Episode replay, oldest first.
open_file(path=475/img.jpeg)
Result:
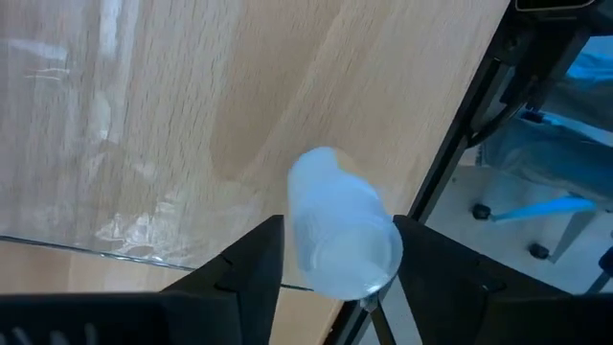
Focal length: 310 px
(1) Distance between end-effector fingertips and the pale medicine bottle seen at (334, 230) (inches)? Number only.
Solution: 0.7
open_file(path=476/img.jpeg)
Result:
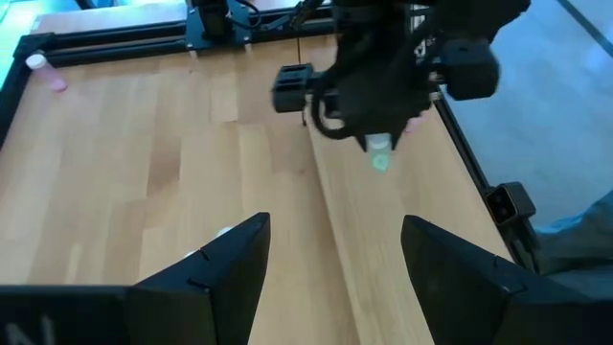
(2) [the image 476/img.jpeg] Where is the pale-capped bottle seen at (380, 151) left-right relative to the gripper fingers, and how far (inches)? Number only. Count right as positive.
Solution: 2.6
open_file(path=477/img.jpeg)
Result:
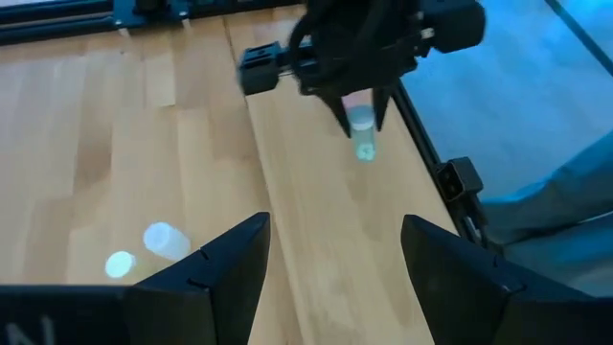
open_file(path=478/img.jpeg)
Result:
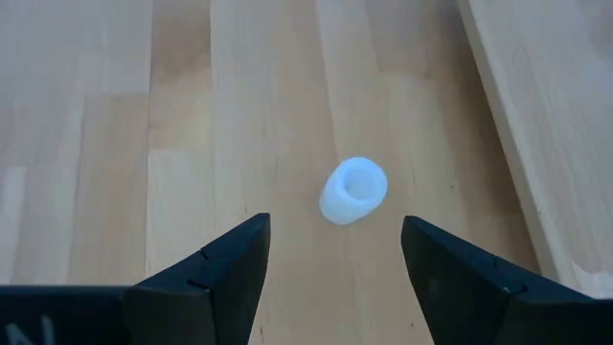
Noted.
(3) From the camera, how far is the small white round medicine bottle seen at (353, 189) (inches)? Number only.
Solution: 6.8
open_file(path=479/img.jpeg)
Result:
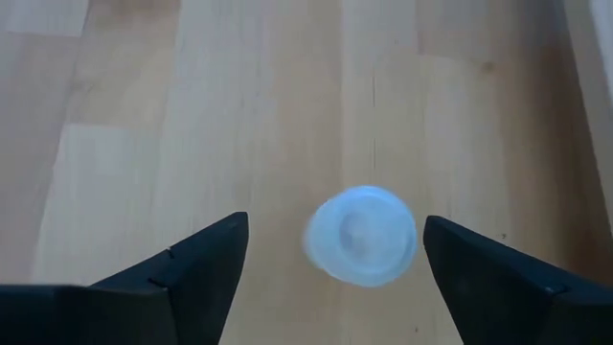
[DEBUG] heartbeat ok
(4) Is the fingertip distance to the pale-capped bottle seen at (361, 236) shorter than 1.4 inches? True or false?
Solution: True.
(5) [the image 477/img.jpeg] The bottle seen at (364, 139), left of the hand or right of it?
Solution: right
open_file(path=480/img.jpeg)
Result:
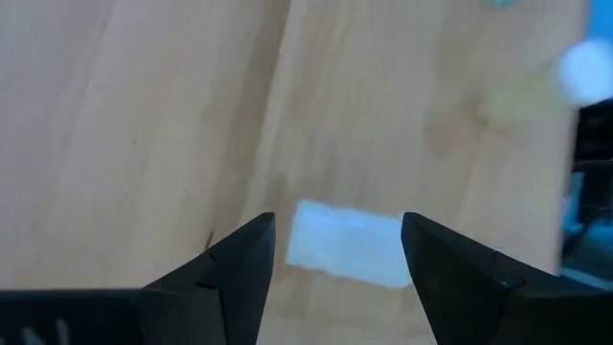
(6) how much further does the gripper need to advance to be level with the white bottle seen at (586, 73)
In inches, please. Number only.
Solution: 1.7
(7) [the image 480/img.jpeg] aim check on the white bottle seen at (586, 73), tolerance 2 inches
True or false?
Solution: False.
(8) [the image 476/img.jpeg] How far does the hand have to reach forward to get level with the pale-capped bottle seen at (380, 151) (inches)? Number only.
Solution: 8.9
